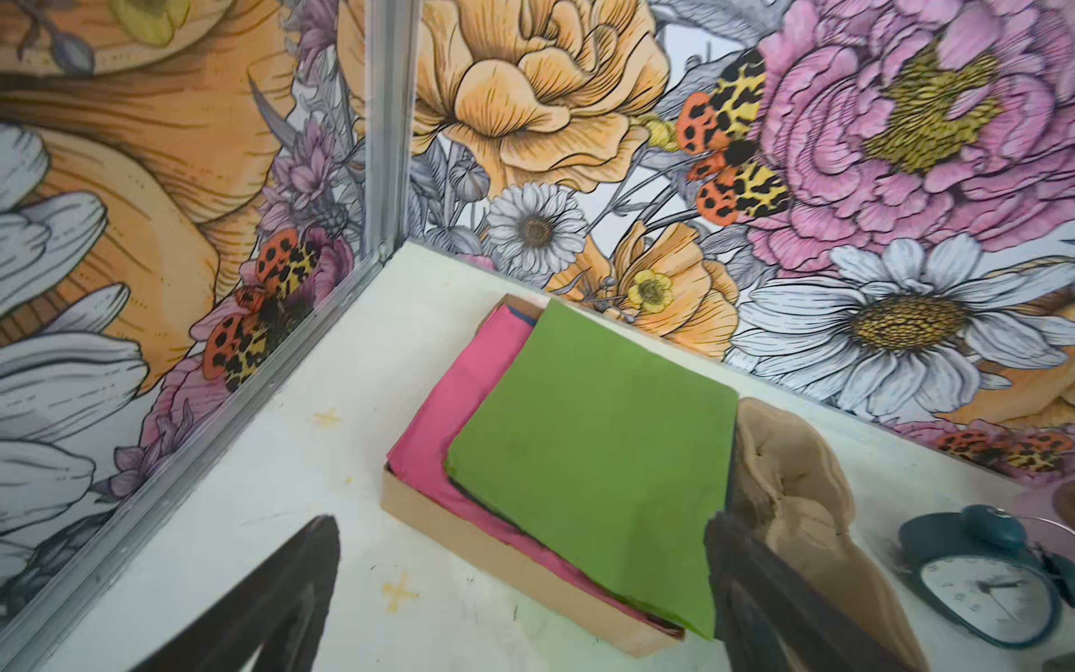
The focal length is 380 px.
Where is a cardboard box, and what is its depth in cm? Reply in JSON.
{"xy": [632, 635], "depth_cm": 23.5}
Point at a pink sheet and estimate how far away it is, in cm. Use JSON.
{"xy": [416, 458], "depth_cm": 25.8}
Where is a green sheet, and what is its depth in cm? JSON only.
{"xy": [591, 449], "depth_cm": 29.6}
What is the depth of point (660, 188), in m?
0.421
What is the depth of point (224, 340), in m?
0.312
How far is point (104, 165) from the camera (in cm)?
19.1
